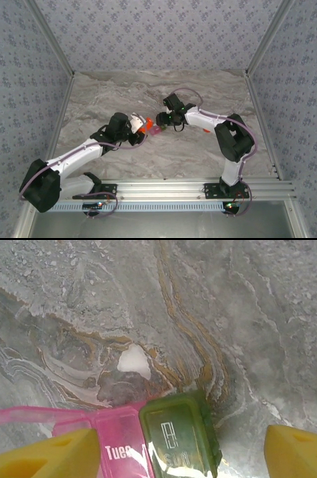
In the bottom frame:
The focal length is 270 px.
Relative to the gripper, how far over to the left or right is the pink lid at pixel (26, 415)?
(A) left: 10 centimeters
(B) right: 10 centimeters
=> A
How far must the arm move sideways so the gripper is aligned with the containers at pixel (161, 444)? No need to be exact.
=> Left: 1 centimeter
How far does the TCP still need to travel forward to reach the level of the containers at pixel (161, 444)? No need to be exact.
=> 2 centimeters
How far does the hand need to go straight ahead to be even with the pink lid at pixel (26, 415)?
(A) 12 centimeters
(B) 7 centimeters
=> B
